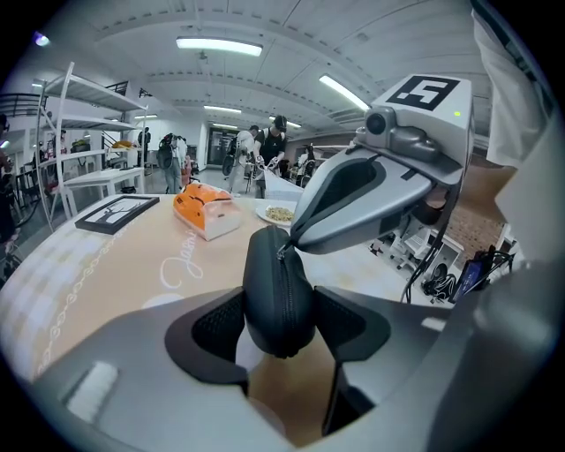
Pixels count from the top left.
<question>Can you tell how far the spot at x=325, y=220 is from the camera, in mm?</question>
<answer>86 millimetres</answer>
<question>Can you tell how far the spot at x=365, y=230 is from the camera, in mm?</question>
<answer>75 millimetres</answer>
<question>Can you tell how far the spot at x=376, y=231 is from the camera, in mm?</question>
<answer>77 millimetres</answer>
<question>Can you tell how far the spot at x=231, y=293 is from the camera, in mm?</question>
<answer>78 millimetres</answer>
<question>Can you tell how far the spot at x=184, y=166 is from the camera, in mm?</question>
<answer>2610 millimetres</answer>
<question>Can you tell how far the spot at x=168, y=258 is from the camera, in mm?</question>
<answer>166 millimetres</answer>
